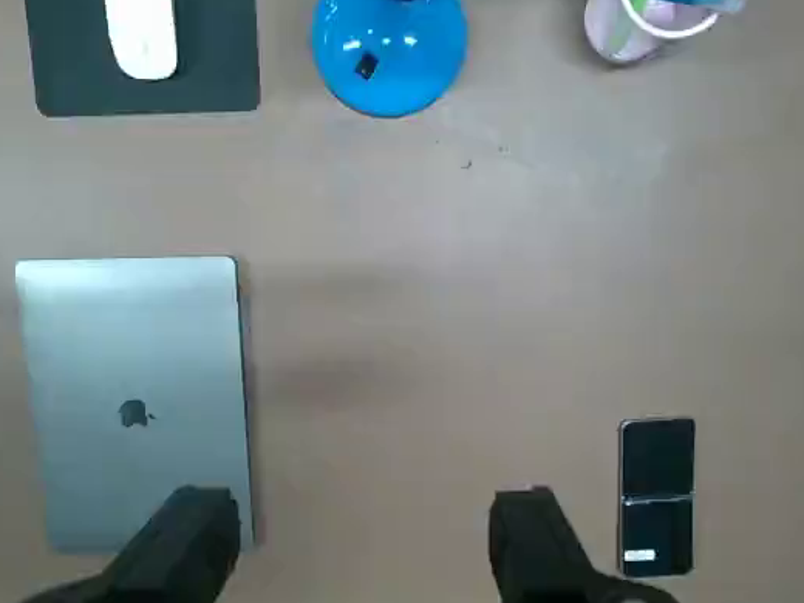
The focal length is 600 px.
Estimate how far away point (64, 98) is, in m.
0.55
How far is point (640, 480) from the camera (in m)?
0.61
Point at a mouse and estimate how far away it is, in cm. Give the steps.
Pixel: (141, 11)
Endpoints: (106, 14), (174, 9)
Span in pixels = sqrt((174 - 106)**2 + (14 - 9)**2) = 68 px
Real span ~ 6.0 cm
Depth = focal length * real span / span in pixels = 600 * 6.0 / 68 = 52.9 cm
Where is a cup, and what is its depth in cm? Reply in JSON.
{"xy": [620, 34], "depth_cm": 49.5}
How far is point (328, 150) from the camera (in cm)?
55.8
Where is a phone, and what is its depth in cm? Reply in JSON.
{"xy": [656, 495], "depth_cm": 61.1}
